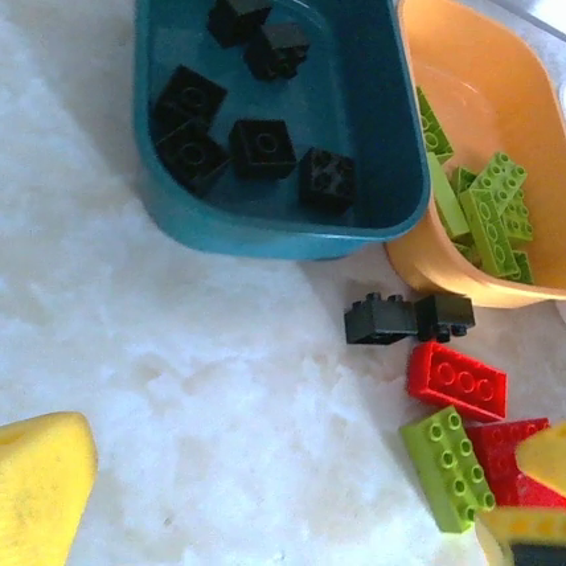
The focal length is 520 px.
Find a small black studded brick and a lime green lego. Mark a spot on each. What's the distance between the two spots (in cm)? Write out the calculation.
Small black studded brick: pixel (325, 175), depth ~ 32.8 cm
Lime green lego: pixel (438, 443), depth ~ 30.2 cm
Difference in the image plane ~ 17.3 cm
Depth difference = 32.8 - 30.2 = 2.6 cm
Distance = sqrt(difference in the image plane**2 + depth difference**2) = sqrt(17.3**2 + 2.6**2) = 17.5 cm
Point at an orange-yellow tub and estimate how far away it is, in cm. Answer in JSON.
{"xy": [484, 82], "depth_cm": 47.5}
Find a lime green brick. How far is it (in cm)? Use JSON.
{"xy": [479, 205], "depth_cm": 36.5}
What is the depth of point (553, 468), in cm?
26.9
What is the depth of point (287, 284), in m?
0.312
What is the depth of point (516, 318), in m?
0.404
